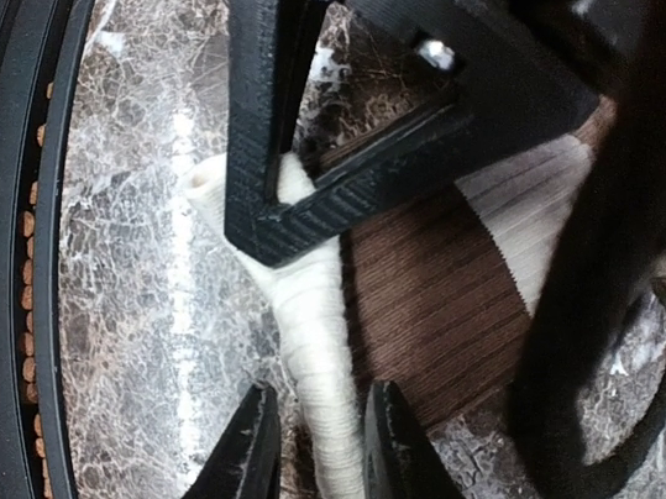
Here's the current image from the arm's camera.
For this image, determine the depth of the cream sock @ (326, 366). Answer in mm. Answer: 96 mm
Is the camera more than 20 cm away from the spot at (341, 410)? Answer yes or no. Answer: No
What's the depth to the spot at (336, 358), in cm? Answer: 9.7 cm
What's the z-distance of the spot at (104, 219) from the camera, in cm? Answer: 11.5 cm
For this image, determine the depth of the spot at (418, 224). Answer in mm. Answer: 117 mm
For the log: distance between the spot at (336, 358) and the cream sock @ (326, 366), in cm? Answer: 0.3 cm
